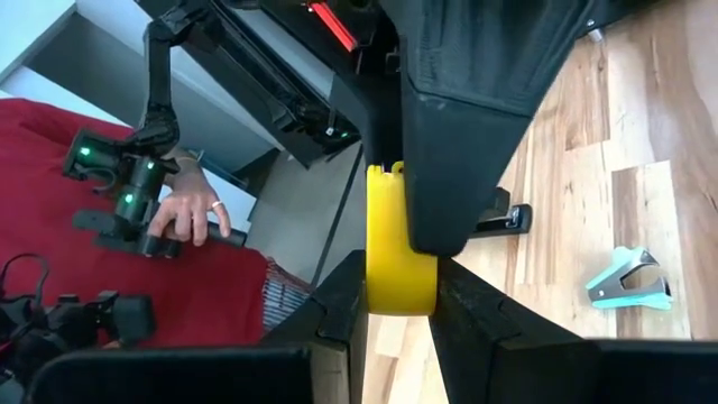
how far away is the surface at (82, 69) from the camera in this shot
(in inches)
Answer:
About 134.5 in
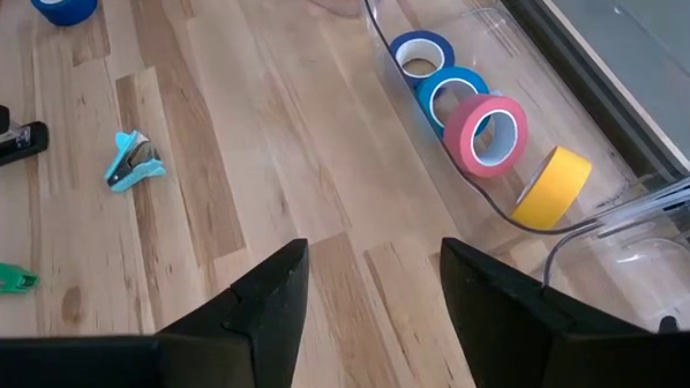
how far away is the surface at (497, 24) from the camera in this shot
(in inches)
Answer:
About 14.7 in
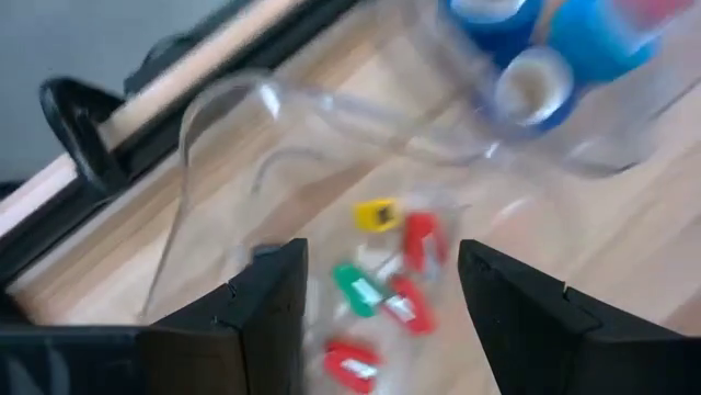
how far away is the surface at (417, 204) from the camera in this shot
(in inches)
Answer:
About 9.8 in
